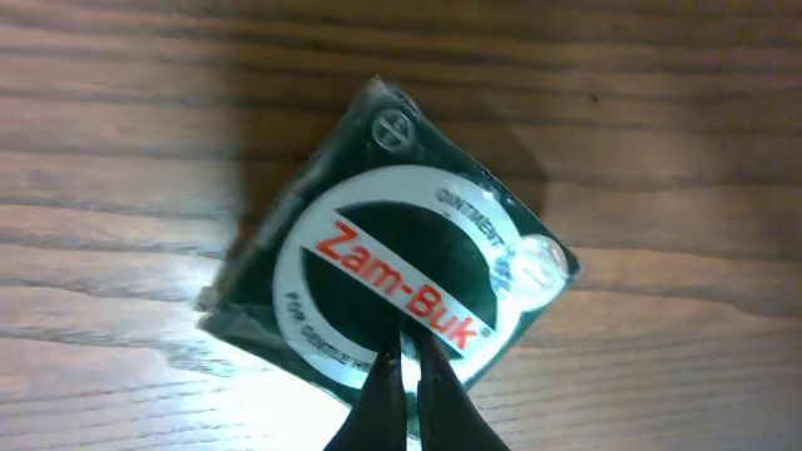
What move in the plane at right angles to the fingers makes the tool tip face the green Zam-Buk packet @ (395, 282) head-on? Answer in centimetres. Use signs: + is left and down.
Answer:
[0.0, -2.0]
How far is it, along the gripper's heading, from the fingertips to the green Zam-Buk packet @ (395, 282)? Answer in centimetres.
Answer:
0.8
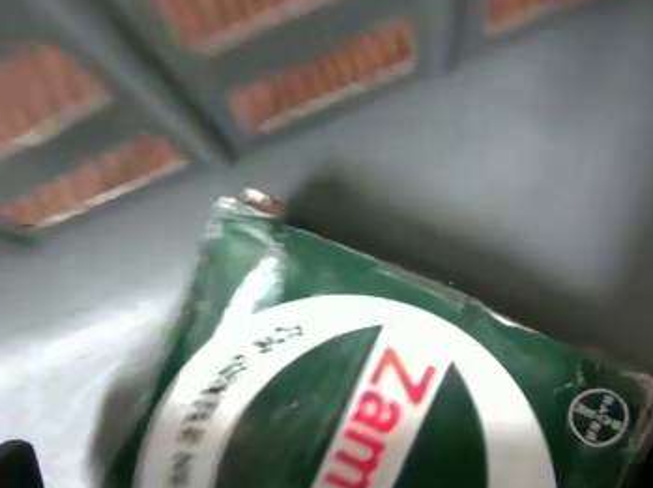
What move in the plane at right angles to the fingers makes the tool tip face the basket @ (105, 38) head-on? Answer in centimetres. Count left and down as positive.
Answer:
[2.1, -6.6]
